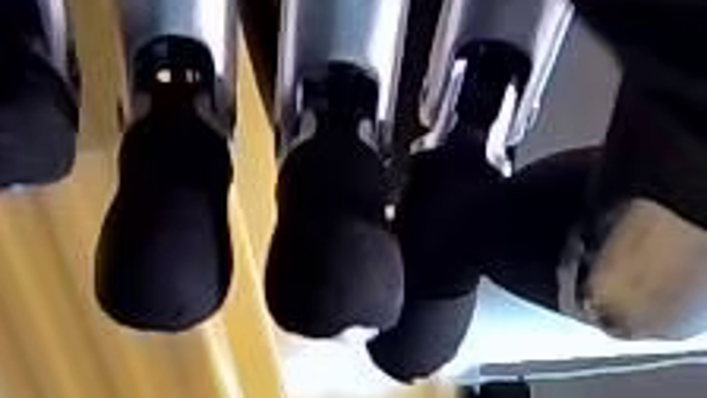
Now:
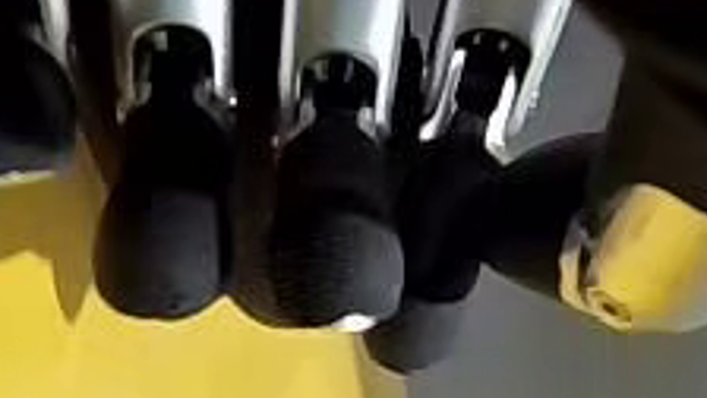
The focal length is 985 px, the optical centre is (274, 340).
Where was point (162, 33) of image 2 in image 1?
on the gripper
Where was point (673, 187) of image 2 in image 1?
on the gripper
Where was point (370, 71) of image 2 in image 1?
on the gripper
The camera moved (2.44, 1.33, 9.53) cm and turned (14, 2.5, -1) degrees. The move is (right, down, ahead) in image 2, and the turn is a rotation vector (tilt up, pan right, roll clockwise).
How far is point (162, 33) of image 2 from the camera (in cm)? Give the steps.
Same point in image 1: it moves with the camera, so can't triangulate
Estimated depth ≈ 10.2 cm
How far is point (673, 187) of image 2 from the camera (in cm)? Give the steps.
Same point in image 1: it moves with the camera, so can't triangulate
Estimated depth ≈ 8.4 cm
